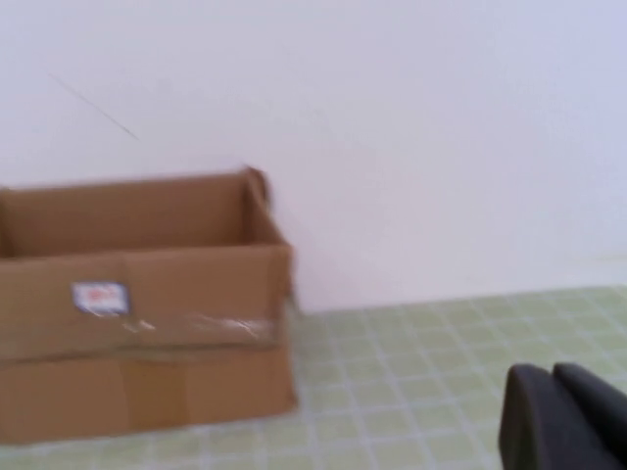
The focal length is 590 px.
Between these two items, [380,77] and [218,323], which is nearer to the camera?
[218,323]

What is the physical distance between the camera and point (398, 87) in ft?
2.123

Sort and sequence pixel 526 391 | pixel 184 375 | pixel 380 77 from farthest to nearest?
1. pixel 380 77
2. pixel 184 375
3. pixel 526 391

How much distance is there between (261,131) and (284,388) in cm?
27.4

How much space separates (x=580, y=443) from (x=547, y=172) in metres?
0.693

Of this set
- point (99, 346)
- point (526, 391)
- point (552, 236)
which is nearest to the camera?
point (526, 391)

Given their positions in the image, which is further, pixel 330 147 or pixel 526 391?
pixel 330 147

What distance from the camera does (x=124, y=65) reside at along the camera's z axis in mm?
596

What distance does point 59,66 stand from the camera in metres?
0.588

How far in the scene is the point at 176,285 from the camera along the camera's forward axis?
48.6cm

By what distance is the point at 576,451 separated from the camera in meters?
0.084

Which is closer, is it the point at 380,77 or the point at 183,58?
the point at 183,58

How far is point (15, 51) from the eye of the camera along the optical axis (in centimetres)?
57.6

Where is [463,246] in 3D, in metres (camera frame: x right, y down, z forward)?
(0.192, -0.003, 0.752)

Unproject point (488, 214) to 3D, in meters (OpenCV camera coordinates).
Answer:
(0.218, -0.042, 0.737)

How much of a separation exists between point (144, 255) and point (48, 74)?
0.246 m

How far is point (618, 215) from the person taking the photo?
76.7 cm

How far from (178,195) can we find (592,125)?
19.13 inches

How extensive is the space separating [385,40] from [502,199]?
246 millimetres

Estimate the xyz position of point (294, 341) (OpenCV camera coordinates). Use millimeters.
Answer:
(-21, 110, 702)

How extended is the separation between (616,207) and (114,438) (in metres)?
0.648

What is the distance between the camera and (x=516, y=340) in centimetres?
70.4

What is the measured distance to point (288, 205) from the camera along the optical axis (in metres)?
0.690
